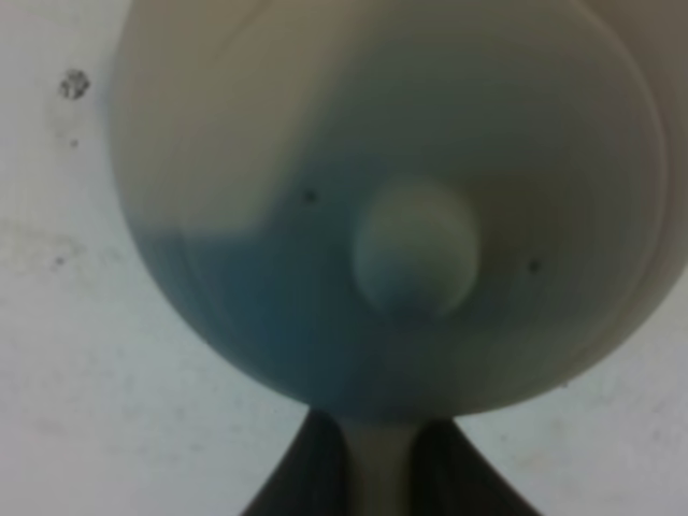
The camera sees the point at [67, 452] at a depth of 18.0 cm.
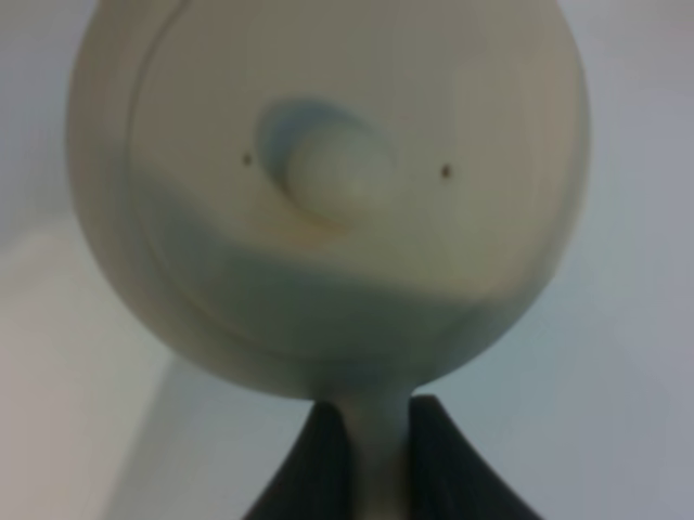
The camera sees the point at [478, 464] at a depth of 8.9 cm.
